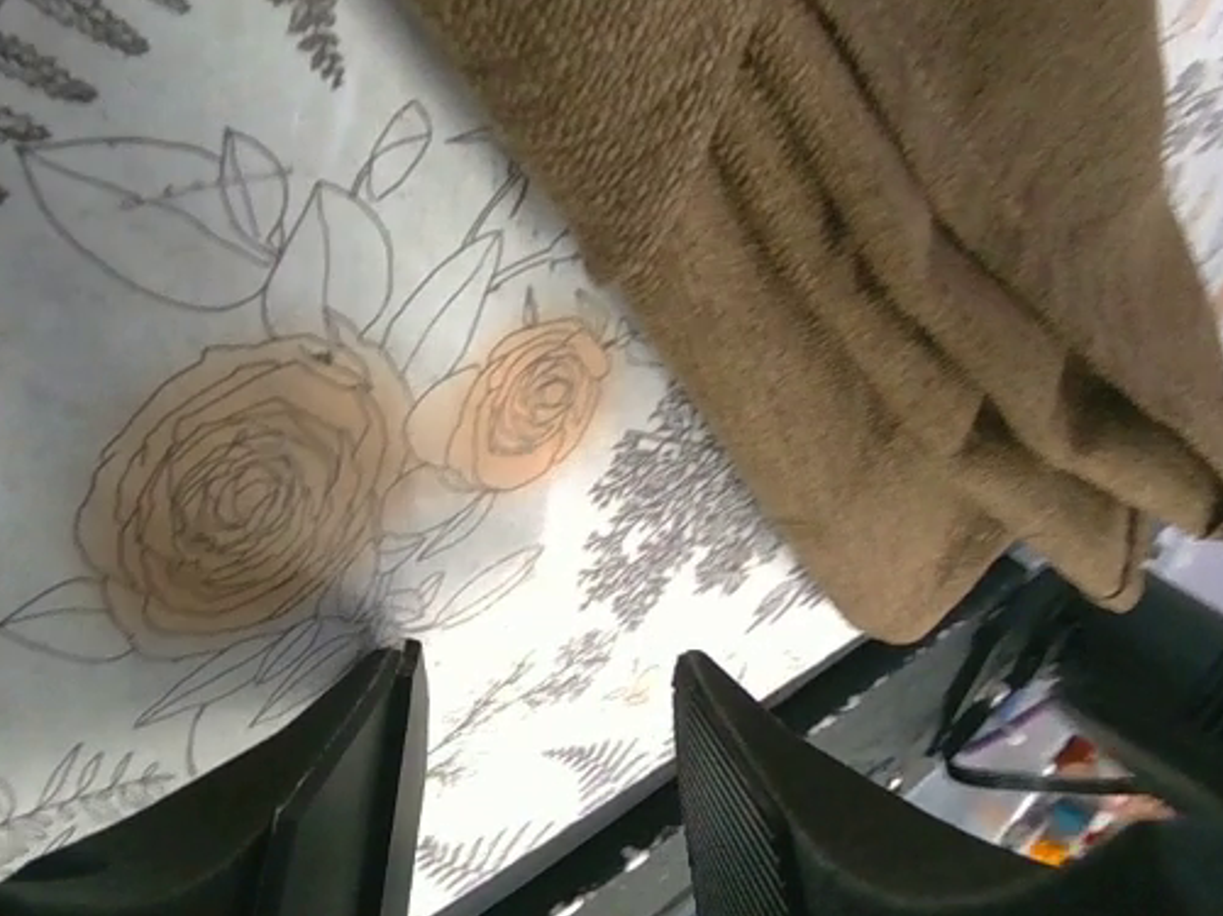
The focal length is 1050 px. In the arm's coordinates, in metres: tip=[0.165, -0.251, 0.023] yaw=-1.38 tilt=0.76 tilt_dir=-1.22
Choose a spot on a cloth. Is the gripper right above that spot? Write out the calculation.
Cloth: pixel (836, 140)
Going straight down, the gripper lands at: (475, 600)
Offset right in the image ~ 0.042 m
Offset up in the image ~ 0.065 m
Image right, in the arm's axes = (cos(yaw), sin(yaw)) = (cos(-1.38), sin(-1.38)) = (0.190, -0.982)
Image up, in the arm's axes = (-sin(yaw), cos(yaw)) = (0.982, 0.190)
Move = offset right * image right + offset up * image up = 0.042 * (0.190, -0.982) + 0.065 * (0.982, 0.190) = (0.072, -0.029) m
Target = tip + move = (0.165, -0.251) + (0.072, -0.029) = (0.237, -0.280) m
Distance to move = sqrt(0.072**2 + (-0.029)**2) = 0.078 m
Lined up (within 0.02 m)? 0.078 >= 0.02, so no
